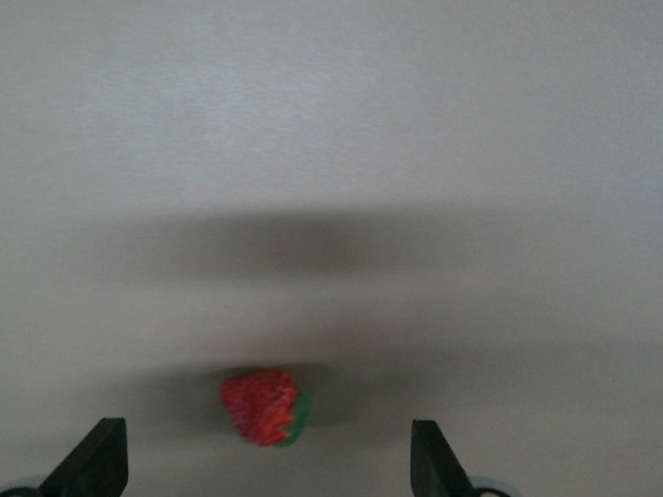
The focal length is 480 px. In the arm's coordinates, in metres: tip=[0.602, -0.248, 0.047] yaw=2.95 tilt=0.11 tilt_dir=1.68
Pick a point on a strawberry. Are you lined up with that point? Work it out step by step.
Strawberry: at (267, 406)
Spot straight below the gripper: (273, 375)
Offset right in the image ≈ -0.002 m
Offset up in the image ≈ -0.010 m
Image right, in the arm's axes = (cos(yaw), sin(yaw)) = (cos(2.95), sin(2.95)) = (-0.982, 0.190)
Image up, in the arm's axes = (-sin(yaw), cos(yaw)) = (-0.190, -0.982)
Move = offset right * image right + offset up * image up = -0.002 * (-0.982, 0.190) + (-0.010) * (-0.190, -0.982) = (0.004, 0.009) m
New position = tip + move = (0.602, -0.248) + (0.004, 0.009) = (0.606, -0.239) m
Distance to move = sqrt(0.004^2 + 0.009^2) = 0.010 m
Lined up (within 0.02 m)? 0.010 < 0.02, so yes
